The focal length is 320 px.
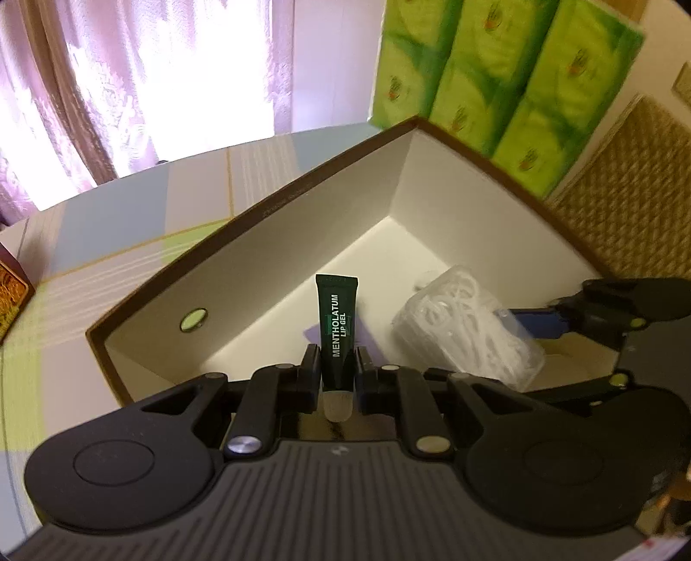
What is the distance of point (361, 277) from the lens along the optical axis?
0.27 metres

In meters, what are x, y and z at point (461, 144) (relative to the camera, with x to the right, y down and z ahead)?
(0.084, -0.090, 0.199)

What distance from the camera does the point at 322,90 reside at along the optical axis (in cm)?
109.1

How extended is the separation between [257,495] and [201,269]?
0.12 m

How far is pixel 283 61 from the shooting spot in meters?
0.99

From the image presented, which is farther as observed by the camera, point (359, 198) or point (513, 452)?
point (359, 198)

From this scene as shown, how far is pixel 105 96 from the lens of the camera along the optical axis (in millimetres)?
755

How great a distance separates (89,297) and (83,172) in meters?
1.11

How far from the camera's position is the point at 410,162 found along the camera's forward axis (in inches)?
9.52

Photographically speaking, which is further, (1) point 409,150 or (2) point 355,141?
(2) point 355,141

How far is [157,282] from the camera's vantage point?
0.13 m

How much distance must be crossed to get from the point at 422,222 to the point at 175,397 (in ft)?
0.81

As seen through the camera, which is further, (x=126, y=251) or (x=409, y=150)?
(x=126, y=251)

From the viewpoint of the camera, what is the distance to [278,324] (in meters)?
0.24

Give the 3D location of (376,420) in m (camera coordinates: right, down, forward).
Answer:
(0.026, 0.102, 0.209)

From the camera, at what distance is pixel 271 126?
1.26 m

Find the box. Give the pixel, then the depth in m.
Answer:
(277,242), 0.186 m

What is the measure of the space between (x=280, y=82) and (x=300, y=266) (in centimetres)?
113.0
